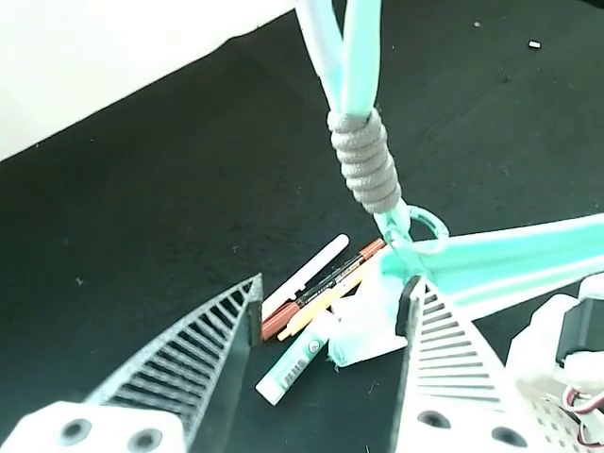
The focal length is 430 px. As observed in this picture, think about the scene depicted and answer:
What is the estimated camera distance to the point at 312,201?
1.298 feet

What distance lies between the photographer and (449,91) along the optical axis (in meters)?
0.463

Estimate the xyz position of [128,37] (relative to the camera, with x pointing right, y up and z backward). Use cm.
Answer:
(-18.1, 20.4, -47.9)

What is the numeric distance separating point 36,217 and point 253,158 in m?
0.204

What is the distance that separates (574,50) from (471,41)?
12.2 cm

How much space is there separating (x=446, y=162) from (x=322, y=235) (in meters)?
0.148

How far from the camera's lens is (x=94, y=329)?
1.127ft

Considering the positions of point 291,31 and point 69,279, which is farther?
point 291,31

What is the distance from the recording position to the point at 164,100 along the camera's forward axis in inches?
17.74

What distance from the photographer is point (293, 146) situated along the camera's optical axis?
0.423 meters

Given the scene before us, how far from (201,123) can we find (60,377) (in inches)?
10.19

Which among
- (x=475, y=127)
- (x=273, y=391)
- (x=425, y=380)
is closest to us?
(x=425, y=380)

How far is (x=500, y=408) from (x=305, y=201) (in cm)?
32.1

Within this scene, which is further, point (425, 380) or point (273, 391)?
point (273, 391)

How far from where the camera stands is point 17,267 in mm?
368

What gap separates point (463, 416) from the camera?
0.077m

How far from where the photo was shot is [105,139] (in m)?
0.428

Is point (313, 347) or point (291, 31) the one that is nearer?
point (313, 347)

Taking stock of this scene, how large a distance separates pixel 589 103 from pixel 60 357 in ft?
1.852

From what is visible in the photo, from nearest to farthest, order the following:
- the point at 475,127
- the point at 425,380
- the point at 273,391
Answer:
the point at 425,380 < the point at 273,391 < the point at 475,127

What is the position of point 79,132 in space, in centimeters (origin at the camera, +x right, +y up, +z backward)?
(-21.2, 8.8, -43.2)

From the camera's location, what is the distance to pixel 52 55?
1.505 ft

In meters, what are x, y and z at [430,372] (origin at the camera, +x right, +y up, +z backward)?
(0.029, -0.032, -0.090)
